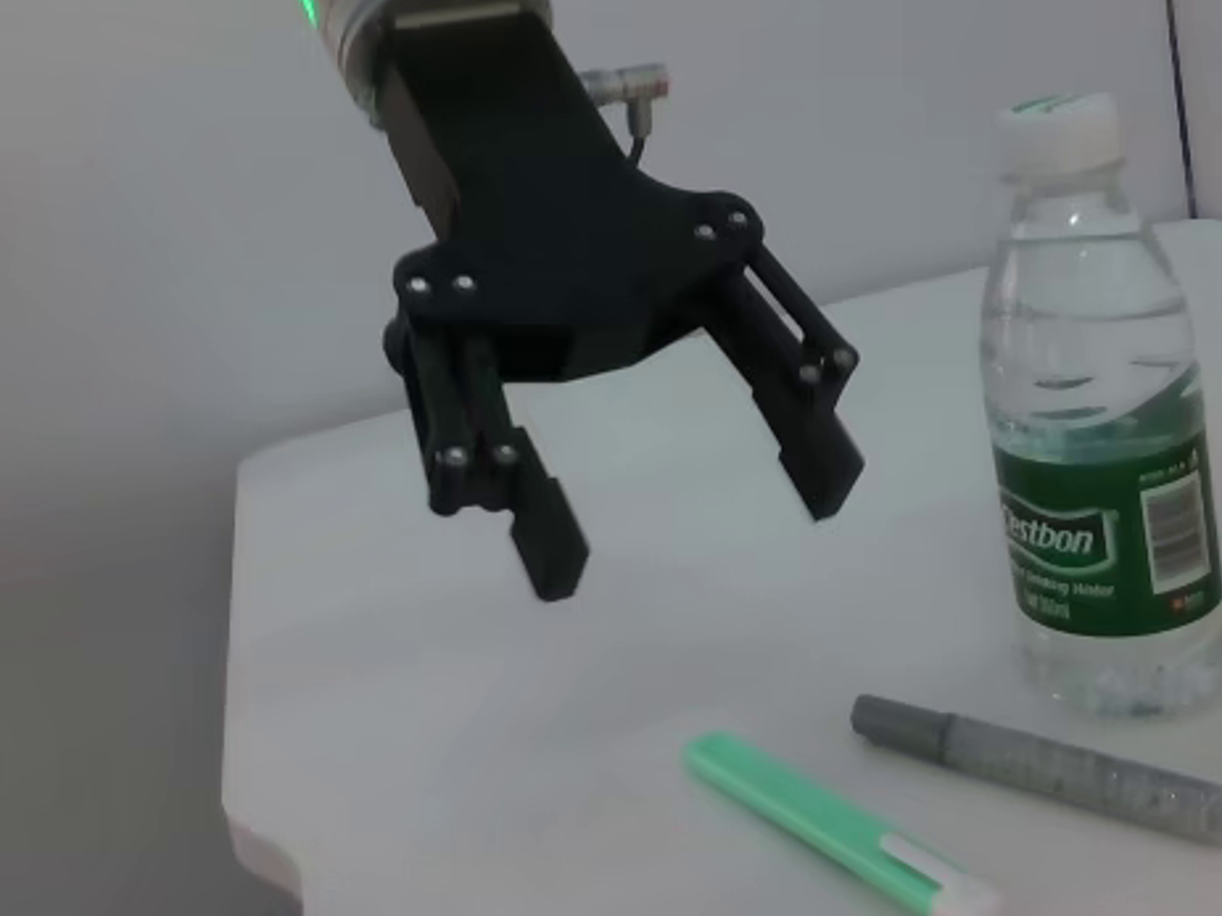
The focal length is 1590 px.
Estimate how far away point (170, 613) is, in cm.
92.2
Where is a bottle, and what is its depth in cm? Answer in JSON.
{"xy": [1091, 368], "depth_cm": 44.8}
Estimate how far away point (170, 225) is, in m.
0.878
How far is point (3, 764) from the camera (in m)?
0.921
